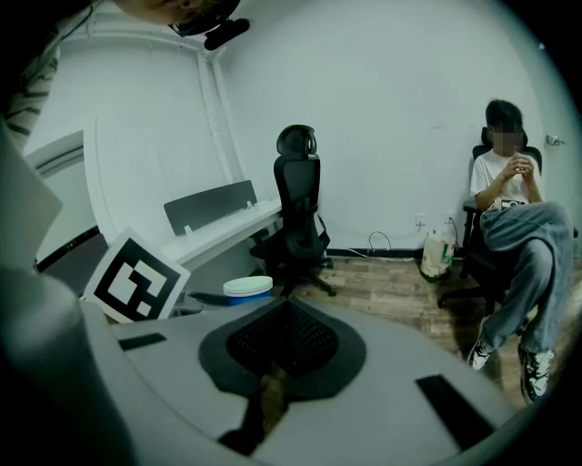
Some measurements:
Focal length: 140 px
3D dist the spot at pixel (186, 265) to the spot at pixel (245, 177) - 113.5 cm
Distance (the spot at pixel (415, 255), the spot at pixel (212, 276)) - 181.3 cm
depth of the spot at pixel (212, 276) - 108.6 cm
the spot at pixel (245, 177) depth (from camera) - 131.7 cm
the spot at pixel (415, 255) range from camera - 97.4 cm
